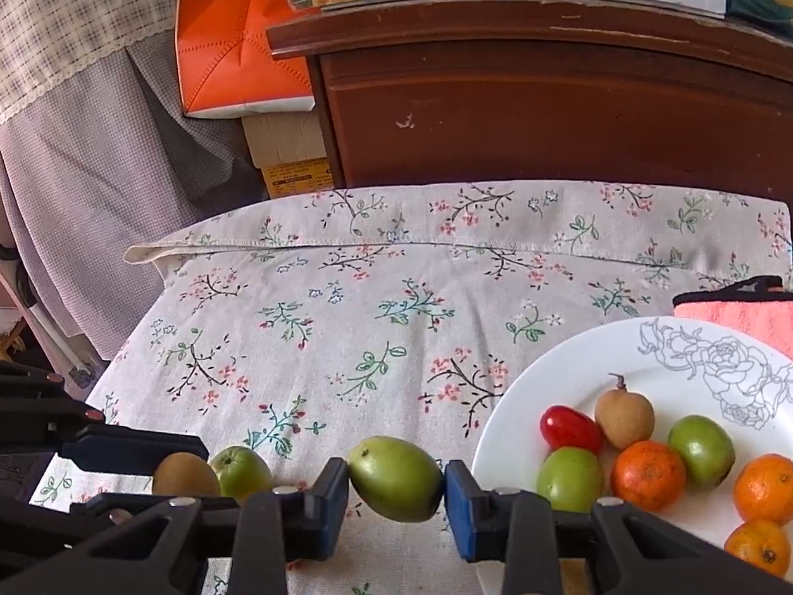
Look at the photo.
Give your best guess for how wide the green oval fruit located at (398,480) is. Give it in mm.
30 mm

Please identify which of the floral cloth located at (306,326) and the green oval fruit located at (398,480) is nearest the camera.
The green oval fruit

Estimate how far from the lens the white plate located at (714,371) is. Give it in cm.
20.3 cm

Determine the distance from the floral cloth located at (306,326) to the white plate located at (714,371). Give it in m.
0.238 m

